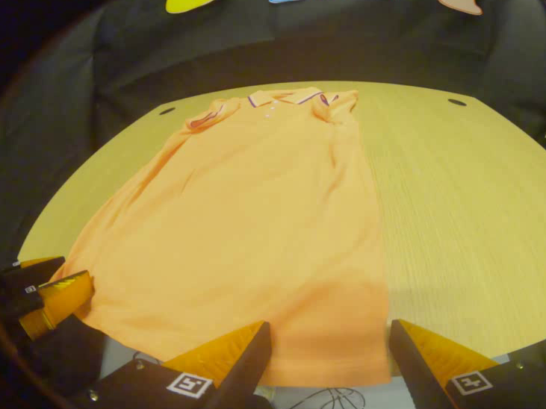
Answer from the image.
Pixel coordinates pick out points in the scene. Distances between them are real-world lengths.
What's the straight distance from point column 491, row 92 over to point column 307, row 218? Approximately 811 millimetres.
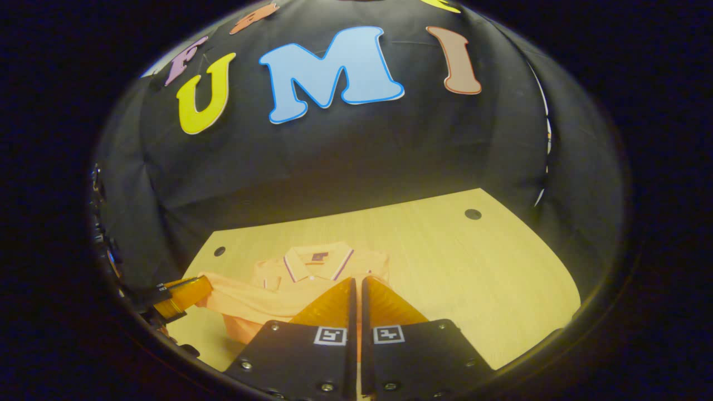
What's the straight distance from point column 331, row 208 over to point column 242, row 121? Approximately 421 millimetres.
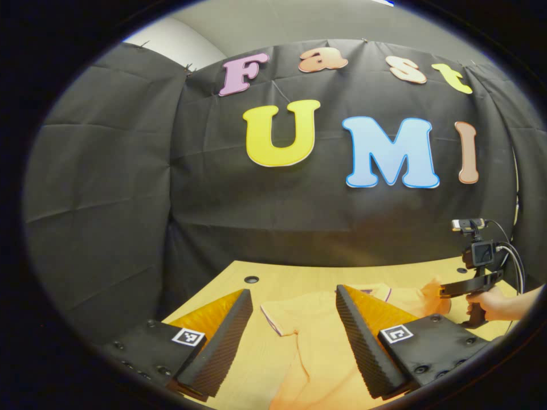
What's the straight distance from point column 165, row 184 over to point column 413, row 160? Approximately 1352 millimetres.
